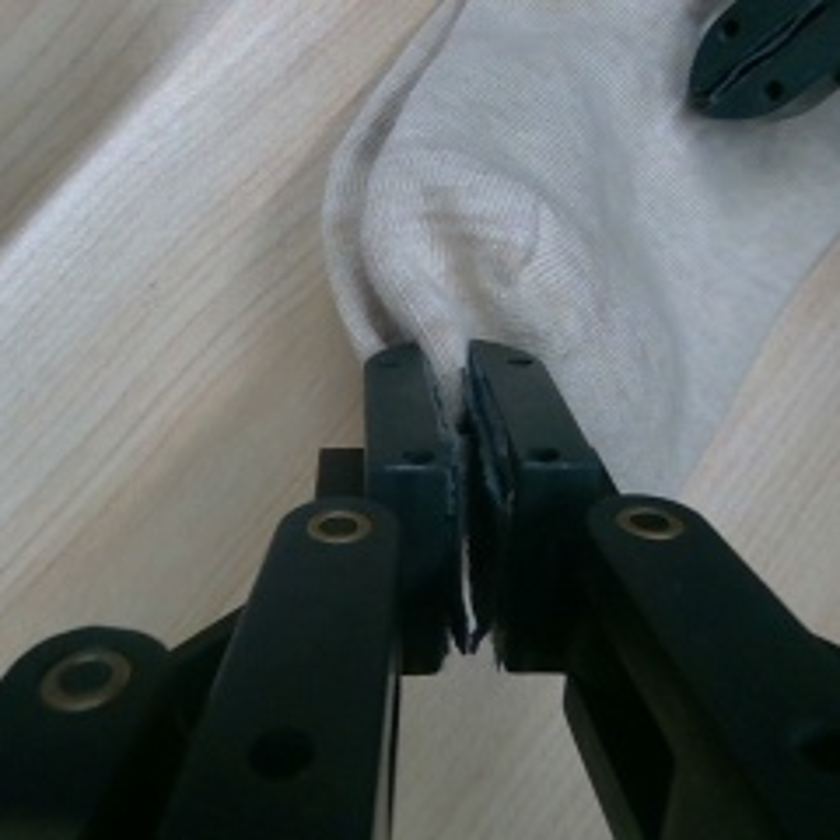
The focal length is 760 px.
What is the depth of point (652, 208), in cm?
12.9
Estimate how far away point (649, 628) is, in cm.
6.2
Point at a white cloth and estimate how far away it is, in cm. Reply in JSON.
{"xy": [586, 225], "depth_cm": 10.8}
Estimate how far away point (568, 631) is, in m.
0.09
